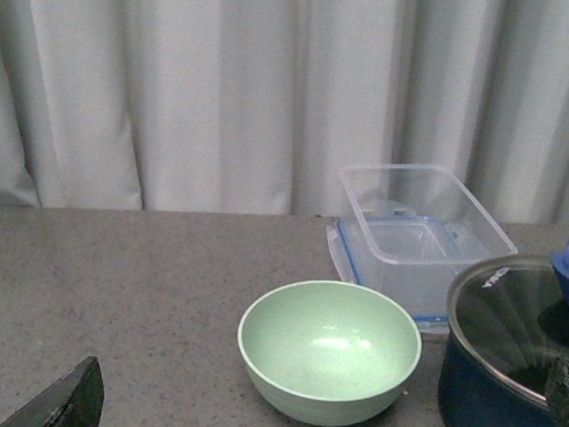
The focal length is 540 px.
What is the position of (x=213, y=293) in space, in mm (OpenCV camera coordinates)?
(-72, 81, 537)

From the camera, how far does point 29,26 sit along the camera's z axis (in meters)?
0.596

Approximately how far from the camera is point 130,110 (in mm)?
637

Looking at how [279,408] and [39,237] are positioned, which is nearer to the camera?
[279,408]

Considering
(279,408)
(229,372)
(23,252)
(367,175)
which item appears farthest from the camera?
(367,175)

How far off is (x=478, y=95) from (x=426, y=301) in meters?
0.284

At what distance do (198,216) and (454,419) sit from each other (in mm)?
411

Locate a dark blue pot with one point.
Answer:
(541,377)

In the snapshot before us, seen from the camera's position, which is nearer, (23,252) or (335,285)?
(335,285)

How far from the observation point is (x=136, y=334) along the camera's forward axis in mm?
477

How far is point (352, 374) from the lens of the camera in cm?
42.8

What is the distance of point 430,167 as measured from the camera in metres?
0.672

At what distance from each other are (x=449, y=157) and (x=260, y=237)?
25.3 cm

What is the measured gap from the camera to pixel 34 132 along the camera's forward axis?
658 millimetres

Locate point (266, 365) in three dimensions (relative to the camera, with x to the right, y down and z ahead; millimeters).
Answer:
(-14, 119, 417)

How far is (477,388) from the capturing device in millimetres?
339

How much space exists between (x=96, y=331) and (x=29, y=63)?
13.09 inches

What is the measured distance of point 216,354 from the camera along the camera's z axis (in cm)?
45.6
